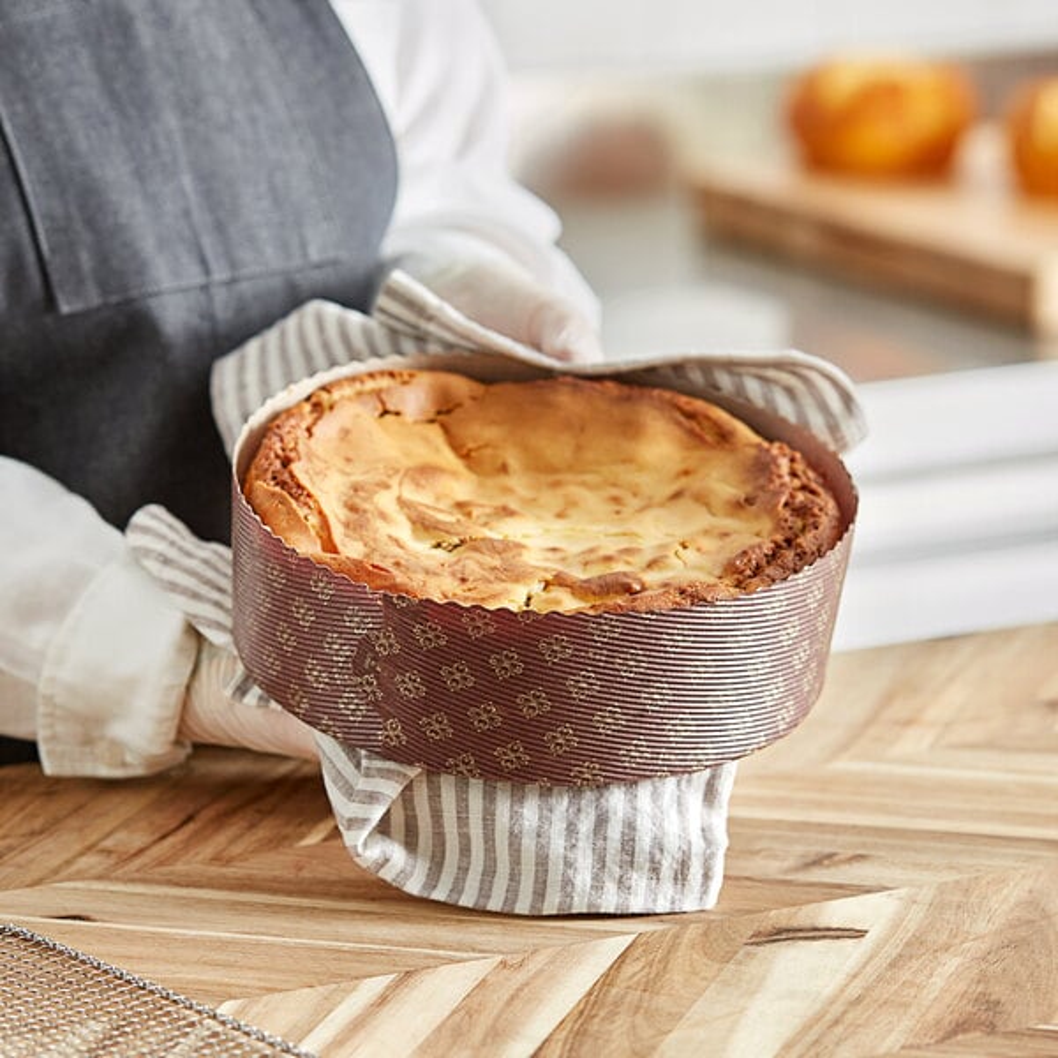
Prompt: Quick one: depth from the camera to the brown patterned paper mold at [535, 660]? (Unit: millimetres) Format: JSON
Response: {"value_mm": 910}

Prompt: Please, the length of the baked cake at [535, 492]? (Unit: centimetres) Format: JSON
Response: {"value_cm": 21.4}

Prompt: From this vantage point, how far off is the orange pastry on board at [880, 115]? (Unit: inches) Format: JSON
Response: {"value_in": 66.3}

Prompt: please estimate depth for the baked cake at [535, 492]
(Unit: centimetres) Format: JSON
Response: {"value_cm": 104.0}

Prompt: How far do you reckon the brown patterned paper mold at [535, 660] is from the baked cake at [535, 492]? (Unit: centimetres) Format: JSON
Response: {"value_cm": 14.2}

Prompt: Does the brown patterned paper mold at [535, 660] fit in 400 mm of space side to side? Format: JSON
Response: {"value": true}

